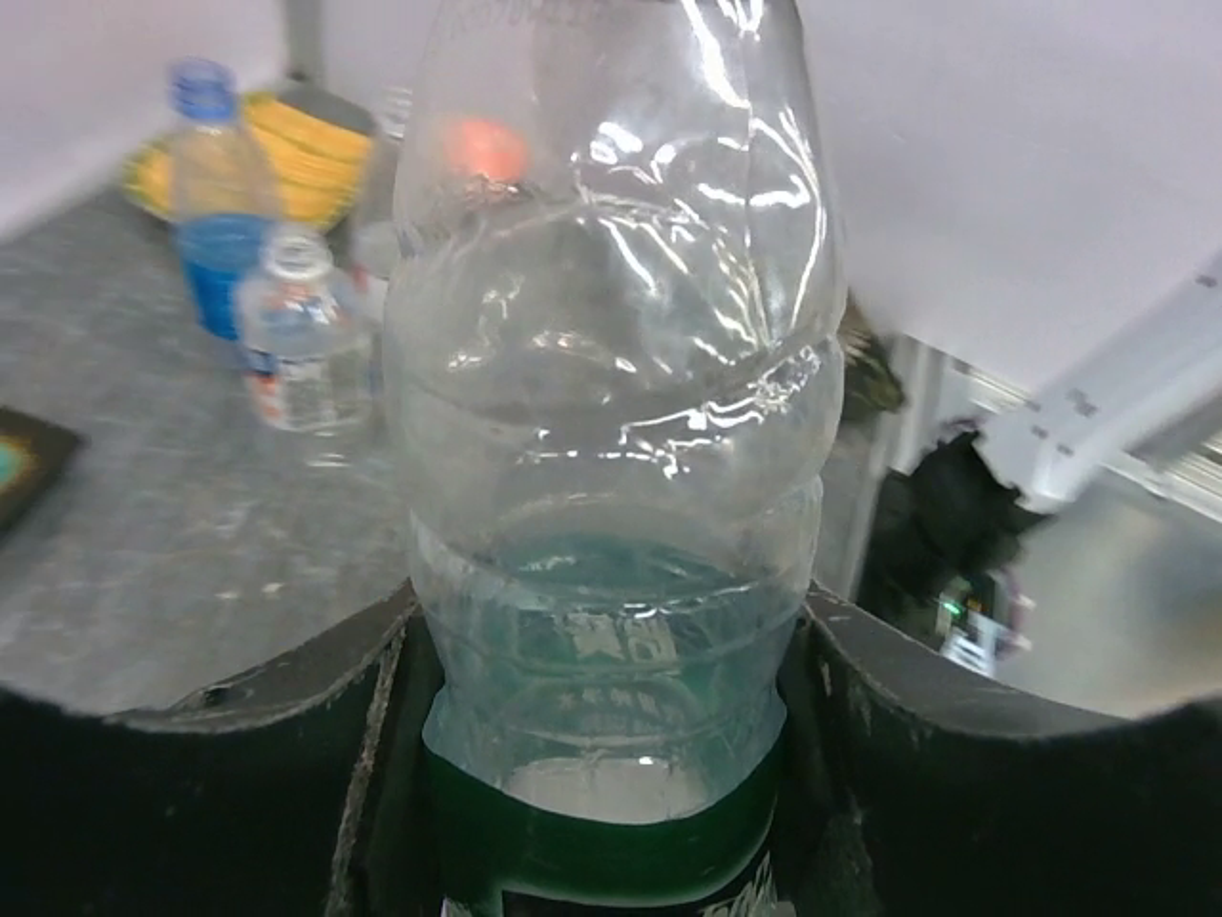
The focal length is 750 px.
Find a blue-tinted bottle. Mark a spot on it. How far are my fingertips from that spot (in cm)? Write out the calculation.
Where the fingertips would meet: pixel (614, 554), depth ≈ 14.9 cm
Blue-tinted bottle: pixel (222, 182), depth ≈ 43.4 cm
Forward = object depth − fingertip depth = 43.4 − 14.9 = 28.5 cm
Right of the fingertips ≈ -23.3 cm
Down from the fingertips ≈ -18.2 cm
Distance = √(forward² + right² + down²) = √(28.5² + (-23.3)² + (-18.2)²) = 41.1 cm
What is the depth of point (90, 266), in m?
0.578
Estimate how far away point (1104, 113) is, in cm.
60.8
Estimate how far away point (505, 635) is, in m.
0.094
